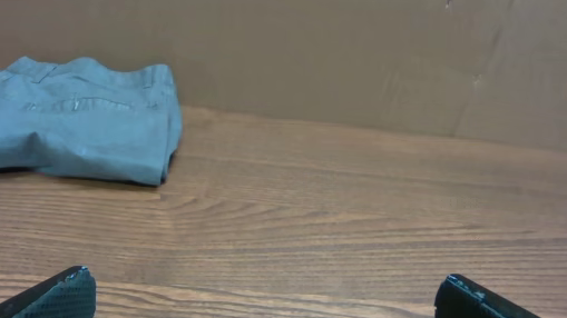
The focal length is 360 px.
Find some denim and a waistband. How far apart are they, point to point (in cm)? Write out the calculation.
Denim: pixel (75, 119), depth ≈ 42.4 cm
Waistband: pixel (154, 75), depth ≈ 52.5 cm
Difference in the image plane ≈ 9.8 cm
Depth difference = 52.5 - 42.4 = 10.1 cm
Distance = sqrt(difference in the image plane^2 + depth difference^2) = sqrt(9.8^2 + 10.1^2) = 14.1 cm
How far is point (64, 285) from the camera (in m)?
0.082
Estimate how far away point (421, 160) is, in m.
0.547
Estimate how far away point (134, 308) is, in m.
0.269
